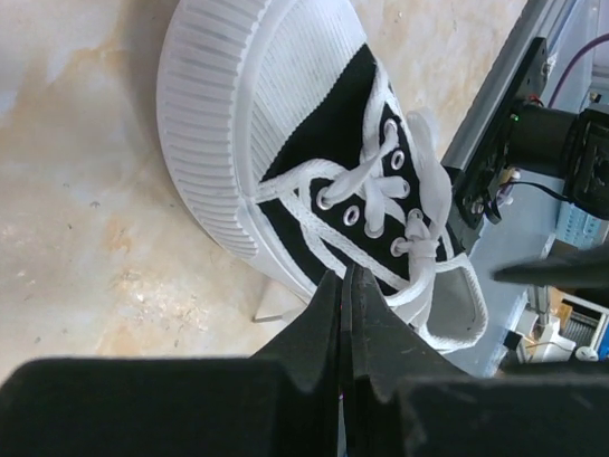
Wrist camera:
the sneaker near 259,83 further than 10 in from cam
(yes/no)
No
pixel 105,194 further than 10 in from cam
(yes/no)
No
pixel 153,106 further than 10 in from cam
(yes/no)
No
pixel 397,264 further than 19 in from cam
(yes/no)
No
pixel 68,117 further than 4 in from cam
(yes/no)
Yes
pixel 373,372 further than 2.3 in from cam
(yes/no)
Yes
